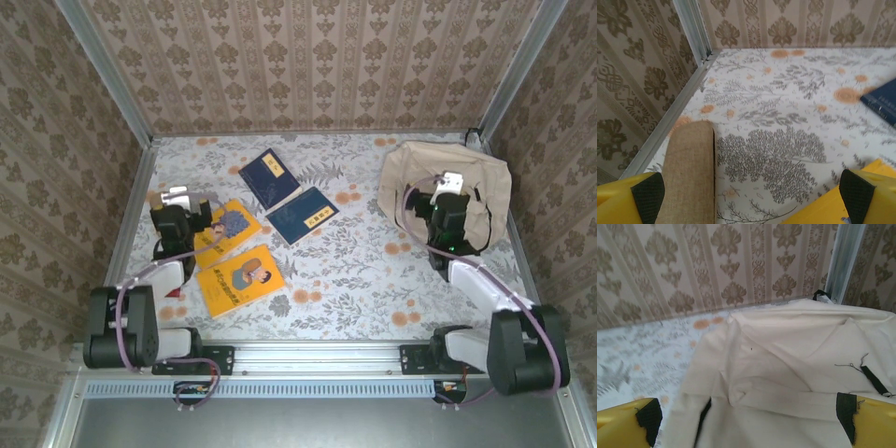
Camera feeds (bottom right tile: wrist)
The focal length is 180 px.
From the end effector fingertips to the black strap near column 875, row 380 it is 258 mm.
